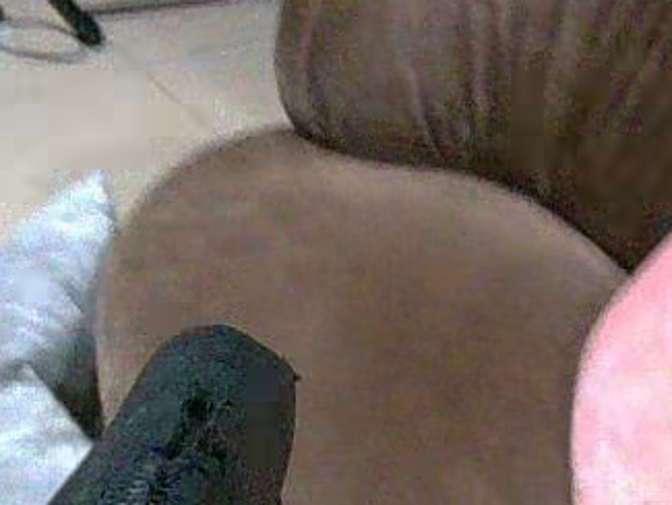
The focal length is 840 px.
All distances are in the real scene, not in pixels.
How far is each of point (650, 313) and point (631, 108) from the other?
317mm

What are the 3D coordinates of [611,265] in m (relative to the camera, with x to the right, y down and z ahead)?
(0.281, 0.014, 0.835)

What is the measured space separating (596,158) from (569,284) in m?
0.142

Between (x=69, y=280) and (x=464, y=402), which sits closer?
(x=464, y=402)

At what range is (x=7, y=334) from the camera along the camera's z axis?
2.347 feet

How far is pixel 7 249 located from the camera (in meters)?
0.802

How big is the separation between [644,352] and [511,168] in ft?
1.372

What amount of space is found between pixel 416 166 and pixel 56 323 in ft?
1.320

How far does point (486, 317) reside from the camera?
720mm

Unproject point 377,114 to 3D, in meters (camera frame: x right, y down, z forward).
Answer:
(0.046, -0.145, 0.906)

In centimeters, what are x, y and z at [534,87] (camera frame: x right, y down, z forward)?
(20.7, -17.1, 86.7)

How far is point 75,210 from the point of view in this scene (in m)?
0.849

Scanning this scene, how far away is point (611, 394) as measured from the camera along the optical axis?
543mm

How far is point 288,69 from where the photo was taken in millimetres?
909

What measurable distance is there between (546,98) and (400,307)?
0.306 m

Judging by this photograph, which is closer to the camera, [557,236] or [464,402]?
[464,402]

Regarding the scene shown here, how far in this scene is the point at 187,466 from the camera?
78 millimetres

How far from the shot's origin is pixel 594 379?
0.568 meters

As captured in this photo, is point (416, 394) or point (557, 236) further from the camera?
point (557, 236)

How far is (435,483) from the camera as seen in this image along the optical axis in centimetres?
58.6

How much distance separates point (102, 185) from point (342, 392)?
39.7 cm
